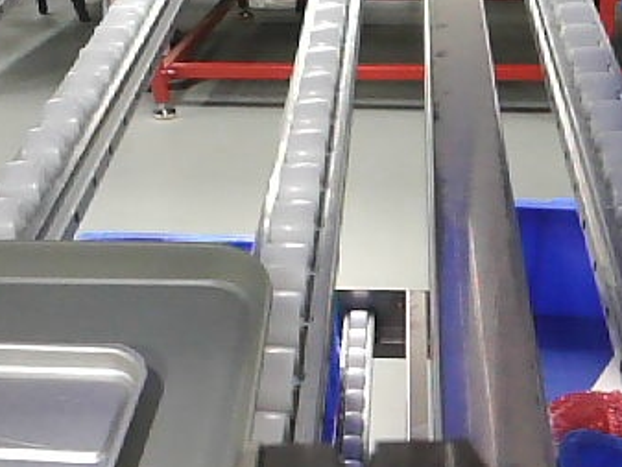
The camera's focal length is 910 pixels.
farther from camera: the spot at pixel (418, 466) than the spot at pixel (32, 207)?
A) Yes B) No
B

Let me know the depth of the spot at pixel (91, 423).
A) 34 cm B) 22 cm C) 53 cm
A

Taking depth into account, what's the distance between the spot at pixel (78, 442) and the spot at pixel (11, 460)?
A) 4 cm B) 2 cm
B

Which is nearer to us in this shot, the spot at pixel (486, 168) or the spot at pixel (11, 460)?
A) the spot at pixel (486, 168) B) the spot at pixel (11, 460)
B

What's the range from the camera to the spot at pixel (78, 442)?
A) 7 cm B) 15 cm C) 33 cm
C

